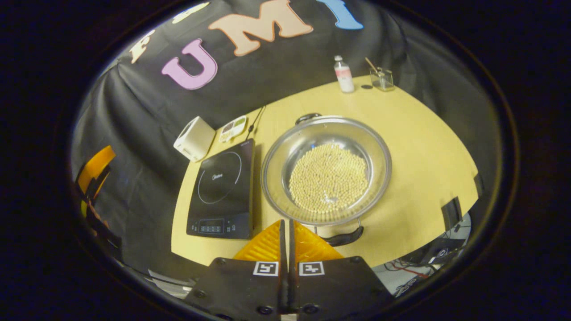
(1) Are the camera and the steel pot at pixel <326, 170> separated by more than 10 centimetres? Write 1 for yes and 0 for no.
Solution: 1
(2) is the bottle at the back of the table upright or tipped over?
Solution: It's standing upright.
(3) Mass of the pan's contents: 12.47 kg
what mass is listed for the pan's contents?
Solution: 12.47 kg
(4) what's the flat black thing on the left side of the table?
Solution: an induction cooktop
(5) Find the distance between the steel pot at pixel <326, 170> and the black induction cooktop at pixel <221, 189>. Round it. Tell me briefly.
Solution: 28 centimetres or so.
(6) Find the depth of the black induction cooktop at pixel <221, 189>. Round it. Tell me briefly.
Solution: 36 centimetres.
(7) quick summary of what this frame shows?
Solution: A fisheye wrist view of a gripper facing a light wood table with a metal pan of small pale round pieces, a black cooktop and a bottle, with big colored letters on the dark backdrop.
